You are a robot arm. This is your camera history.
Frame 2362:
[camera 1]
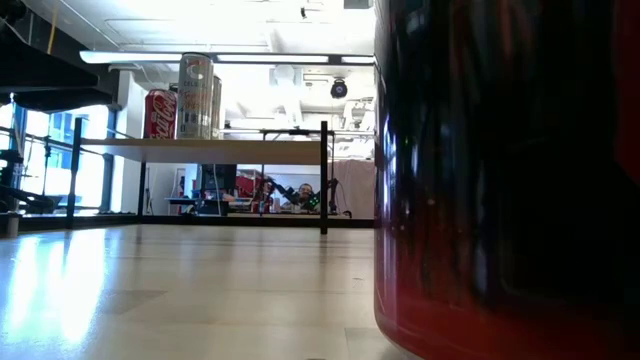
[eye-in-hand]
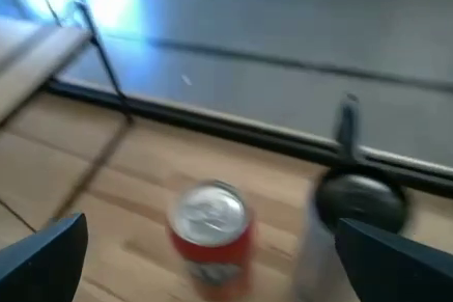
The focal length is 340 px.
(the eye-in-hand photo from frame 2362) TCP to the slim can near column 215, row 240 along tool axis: 0.101 metres
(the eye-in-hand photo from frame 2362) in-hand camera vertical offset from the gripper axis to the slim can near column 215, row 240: 0.067 metres down
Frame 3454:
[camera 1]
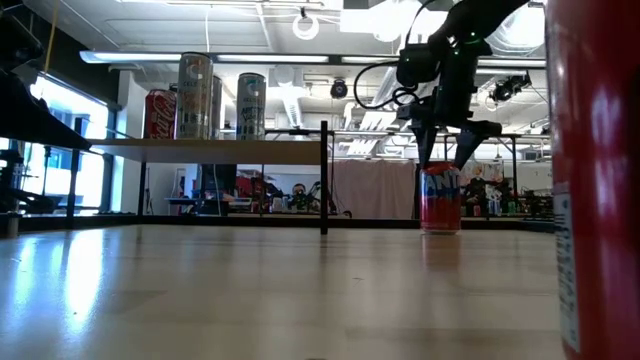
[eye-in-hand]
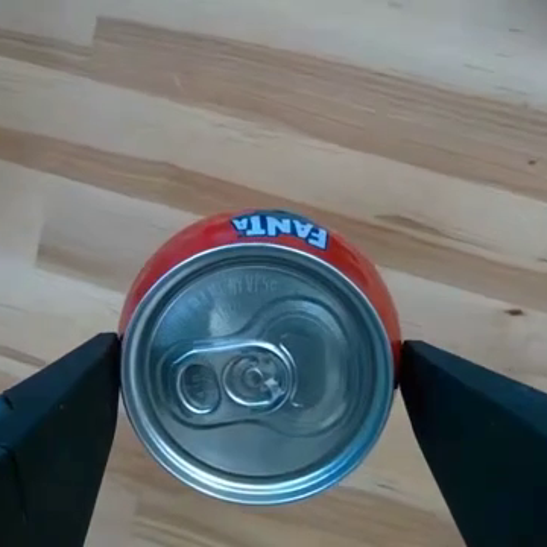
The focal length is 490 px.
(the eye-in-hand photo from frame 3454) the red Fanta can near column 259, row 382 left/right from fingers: 0.004 metres left
